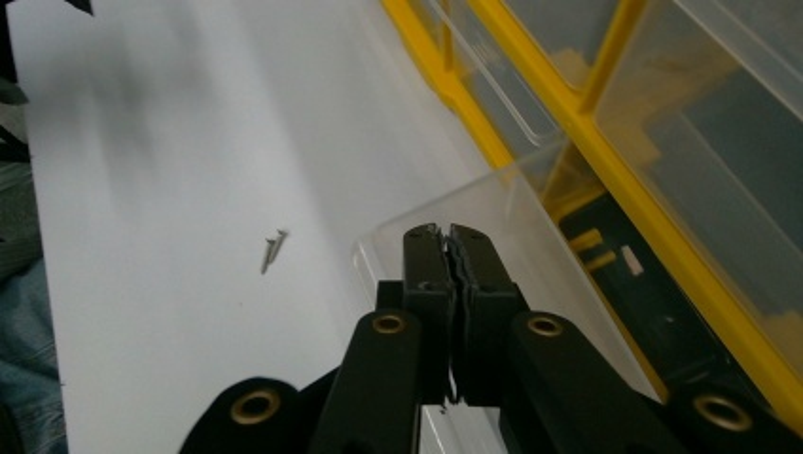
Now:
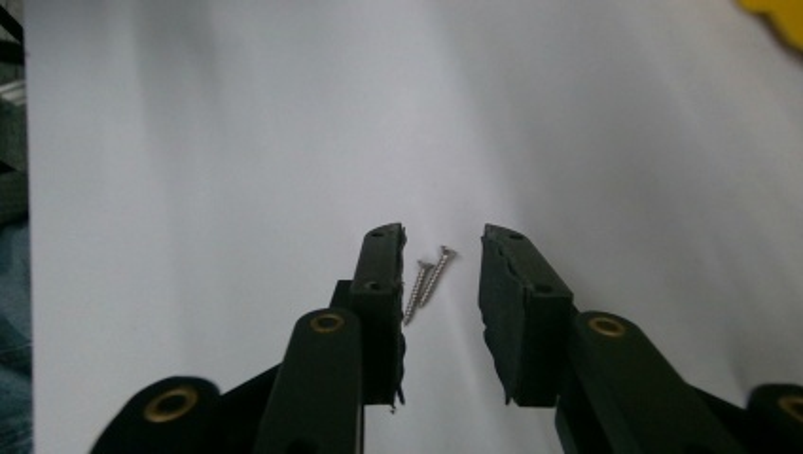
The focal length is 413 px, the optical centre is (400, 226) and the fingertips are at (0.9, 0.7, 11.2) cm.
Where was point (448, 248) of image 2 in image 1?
[281, 230]
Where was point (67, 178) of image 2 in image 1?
[65, 228]
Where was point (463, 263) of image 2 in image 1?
[290, 238]
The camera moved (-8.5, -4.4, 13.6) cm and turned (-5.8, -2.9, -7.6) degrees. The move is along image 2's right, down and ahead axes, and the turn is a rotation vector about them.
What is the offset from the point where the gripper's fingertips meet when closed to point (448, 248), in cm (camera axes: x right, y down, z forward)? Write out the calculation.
In image 1: (281, 230)
Lens distortion: small
With the camera's turn undone = (281, 230) rotated by (5.8, 2.9, 7.6) degrees = (306, 174)
Parallax in x = 306 - 448 = -142 px
Pixels from centre = 306 - 400 = -94 px
Depth = (focal length * move right - pixels from centre * move ahead) / parallax = (413 * (-8.5) - (-94) * 13.6) / (-142) = (-3510.5 - (-1278.4)) / (-142) = -2232.1 / (-142) = 15.7 cm
Right of the camera = (x - centre x) * depth / focal length = (448 - 400) * 15.7 / 413 = 1.8 cm
Down from the camera = (y - centre y) * depth / focal length = (248 - 226) * 15.7 / 413 = 0.8 cm
Offset = (right, down, depth) - fingertips = (1.8, 0.8, 15.7) - (0.9, 0.7, 11.2) = (0.9, 0.1, 4.5) cm
Is that point where the fingertips would close? no
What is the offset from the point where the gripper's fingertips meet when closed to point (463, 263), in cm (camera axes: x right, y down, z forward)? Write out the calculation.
In image 1: (290, 238)
Lens distortion: small
With the camera's turn undone = (290, 238) rotated by (5.8, 2.9, 7.6) degrees = (314, 183)
Parallax in x = 314 - 463 = -149 px
Pixels from centre = 314 - 400 = -86 px
Depth = (focal length * move right - pixels from centre * move ahead) / parallax = (413 * (-8.5) - (-86) * 13.6) / (-149) = (-3510.5 - (-1169.6)) / (-149) = -2340.9 / (-149) = 15.7 cm
Right of the camera = (x - centre x) * depth / focal length = (463 - 400) * 15.7 / 413 = 2.4 cm
Down from the camera = (y - centre y) * depth / focal length = (263 - 226) * 15.7 / 413 = 1.4 cm
Offset = (right, down, depth) - fingertips = (2.4, 1.4, 15.7) - (0.9, 0.7, 11.2) = (1.5, 0.7, 4.5) cm
Is that point where the fingertips would close? no
